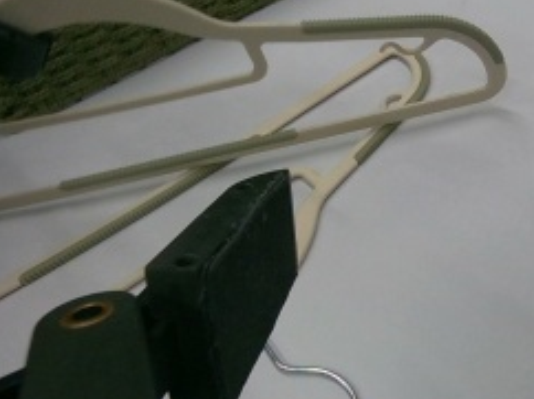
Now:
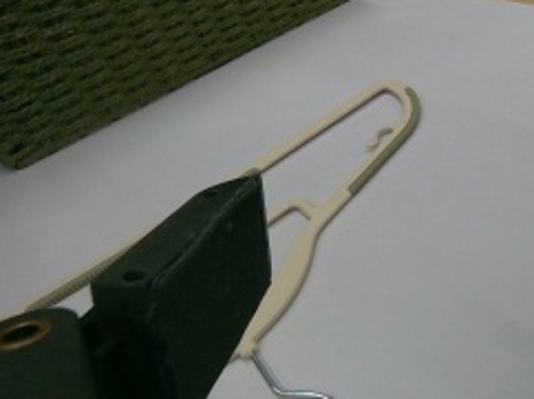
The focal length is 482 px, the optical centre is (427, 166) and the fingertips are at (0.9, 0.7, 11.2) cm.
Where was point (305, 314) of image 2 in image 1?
[310, 286]
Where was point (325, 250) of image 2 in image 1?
[330, 220]
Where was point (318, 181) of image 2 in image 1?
[324, 149]
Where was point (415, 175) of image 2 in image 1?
[424, 143]
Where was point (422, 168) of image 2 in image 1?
[431, 136]
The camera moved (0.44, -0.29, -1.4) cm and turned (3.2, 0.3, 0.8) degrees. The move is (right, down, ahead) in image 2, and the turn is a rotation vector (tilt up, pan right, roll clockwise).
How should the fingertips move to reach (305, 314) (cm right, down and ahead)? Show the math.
Match in image 1: (310, 286)
Lens distortion: small
With the camera's turn undone = (310, 286) rotated by (-3.2, -0.3, -0.8) degrees = (307, 317)
Shift in y = 317 − 314 = 3 px, too small to triangulate
Estimated depth ≈ 24.0 cm
Right of the camera = (x − centre x) × depth / focal length = (305 − 427) × 24.0 / 482 = -6.1 cm
Down from the camera = (y − centre y) × depth / focal length = (314 − 166) × 24.0 / 482 = 7.4 cm
Offset = (right, down, depth) − fingertips = (-6.1, 7.4, 24.0) − (0.9, 0.7, 11.2) = (-7.0, 6.7, 12.8) cm
Would the fingertips close on that exact spot? no
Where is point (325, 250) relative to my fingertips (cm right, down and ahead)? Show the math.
Match in image 1: (330, 220)
Lens distortion: small
With the camera's turn undone = (330, 220) rotated by (-3.2, -0.3, -0.8) degrees = (328, 249)
Shift in x = 328 − 325 = 3 px, too small to triangulate
Estimated depth ≈ 27.1 cm
Right of the camera = (x − centre x) × depth / focal length = (325 − 427) × 27.1 / 482 = -5.7 cm
Down from the camera = (y − centre y) × depth / focal length = (250 − 166) × 27.1 / 482 = 4.7 cm
Offset = (right, down, depth) − fingertips = (-5.7, 4.7, 27.1) − (0.9, 0.7, 11.2) = (-6.6, 4.0, 15.9) cm
Would the fingertips close on that exact spot? no
